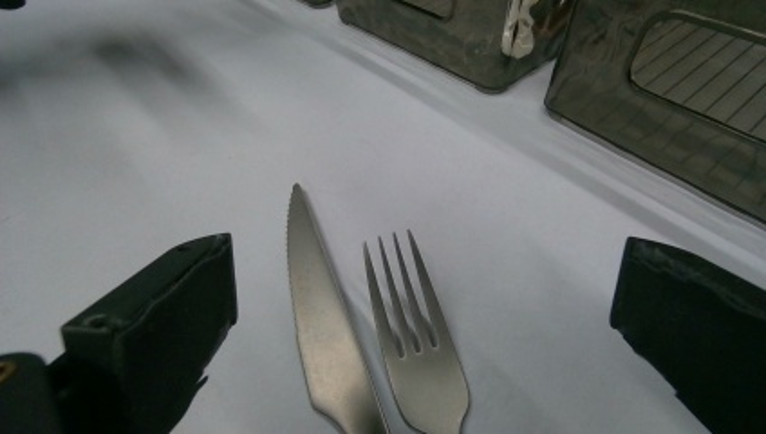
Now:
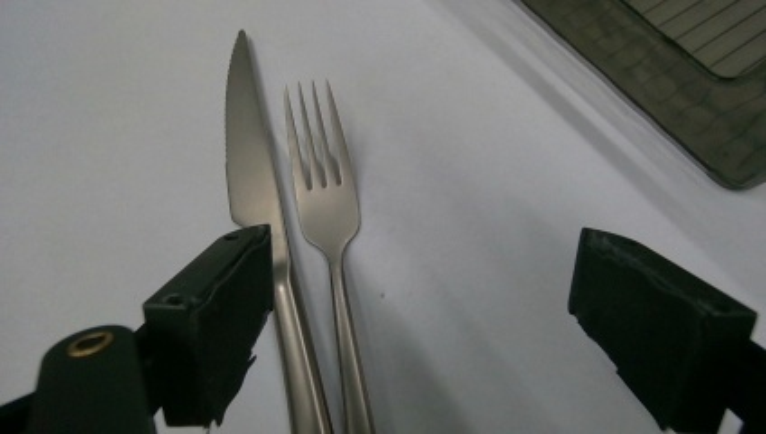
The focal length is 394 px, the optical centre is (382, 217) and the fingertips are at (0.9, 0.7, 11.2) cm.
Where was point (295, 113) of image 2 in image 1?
[378, 276]
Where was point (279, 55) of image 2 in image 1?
[337, 204]
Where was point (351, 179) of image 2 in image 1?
[447, 339]
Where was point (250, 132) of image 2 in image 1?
[320, 294]
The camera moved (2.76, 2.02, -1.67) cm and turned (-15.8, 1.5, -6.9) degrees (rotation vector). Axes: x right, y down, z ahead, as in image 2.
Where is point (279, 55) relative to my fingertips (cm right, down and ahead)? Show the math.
In image 1: (337, 204)
Lens distortion: small
With the camera's turn undone = (337, 204) rotated by (15.8, -1.5, 6.9) degrees = (333, 85)
Disparity in x = 333 − 279 = 54 px
Pixels from centre = 333 − 382 = -49 px
Depth = (focal length × move right − pixels from centre × move ahead) / disparity = (394 × 2.76 − (-49) × (-1.67)) / 54 = (1087.44 − 81.83) / 54 = 1005.61 / 54 = 18.6 cm
Right of the camera = (x − centre x) × depth / focal length = (279 − 382) × 18.6 / 394 = -4.9 cm
Down from the camera = (y − centre y) × depth / focal length = (55 − 217) × 18.6 / 394 = -7.6 cm
Offset = (right, down, depth) − fingertips = (-4.9, -7.6, 18.6) − (0.9, 0.7, 11.2) = (-5.8, -8.3, 7.4) cm
Between the fingers? no
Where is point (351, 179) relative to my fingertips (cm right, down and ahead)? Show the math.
In image 1: (447, 339)
Lens distortion: small
With the camera's turn undone = (447, 339) rotated by (15.8, -1.5, 6.9) degrees = (426, 233)
Disparity in x = 426 − 351 = 75 px
Pixels from centre = 426 − 382 = 44 px
Depth = (focal length × move right − pixels from centre × move ahead) / disparity = (394 × 2.76 − 44 × (-1.67)) / 75 = (1087.44 − (-73.48)) / 75 = 1160.92 / 75 = 15.5 cm
Right of the camera = (x − centre x) × depth / focal length = (351 − 382) × 15.5 / 394 = -1.2 cm
Down from the camera = (y − centre y) × depth / focal length = (179 − 217) × 15.5 / 394 = -1.5 cm
Offset = (right, down, depth) − fingertips = (-1.2, -1.5, 15.5) − (0.9, 0.7, 11.2) = (-2.1, -2.2, 4.3) cm
Between the fingers? no
